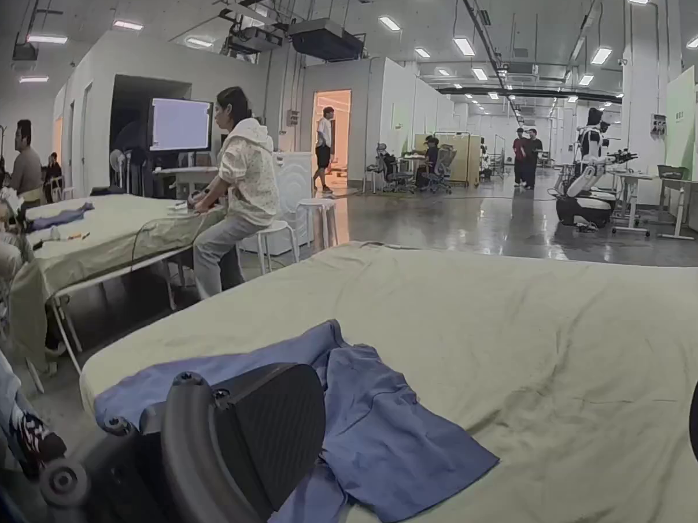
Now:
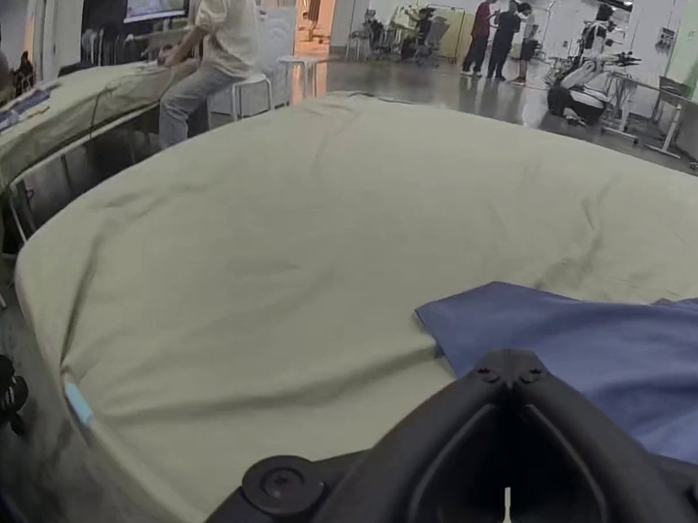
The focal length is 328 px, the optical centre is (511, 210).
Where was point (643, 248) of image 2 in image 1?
[606, 364]
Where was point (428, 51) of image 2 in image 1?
[440, 178]
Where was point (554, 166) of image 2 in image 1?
[538, 296]
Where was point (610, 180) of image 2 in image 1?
[591, 299]
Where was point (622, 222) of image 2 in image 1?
[592, 342]
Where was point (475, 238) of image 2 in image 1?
[453, 376]
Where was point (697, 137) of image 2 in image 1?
out of view
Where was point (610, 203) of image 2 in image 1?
[585, 324]
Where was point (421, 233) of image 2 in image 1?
[411, 376]
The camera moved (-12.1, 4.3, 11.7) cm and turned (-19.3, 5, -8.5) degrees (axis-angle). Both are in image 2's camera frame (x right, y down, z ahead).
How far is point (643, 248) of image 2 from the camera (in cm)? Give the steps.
Same point in image 1: (606, 364)
Lens distortion: too large to triangulate
Depth by eye ≈ 51.0 cm
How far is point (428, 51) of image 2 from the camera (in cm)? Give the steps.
Same point in image 1: (440, 178)
Lens distortion: too large to triangulate
Depth by eye ≈ 602.3 cm
